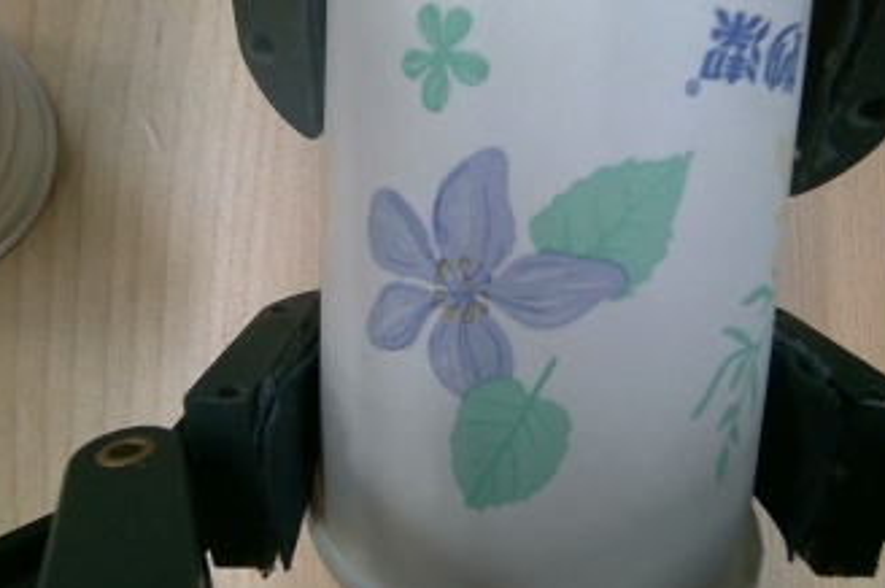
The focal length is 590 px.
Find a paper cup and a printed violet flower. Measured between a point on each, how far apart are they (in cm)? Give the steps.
Paper cup: pixel (559, 130), depth ≈ 4.6 cm
Printed violet flower: pixel (543, 289), depth ≈ 4.9 cm
Gap in the image plane ≈ 1.3 cm
Depth gap = 4.9 - 4.6 = 0.3 cm
Straight-line distance = sqrt(gap in the image plane^2 + depth gap^2) = sqrt(1.3^2 + 0.3^2) = 1.3 cm
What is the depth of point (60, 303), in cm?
14.1
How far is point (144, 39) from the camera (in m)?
0.150
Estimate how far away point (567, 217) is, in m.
0.048
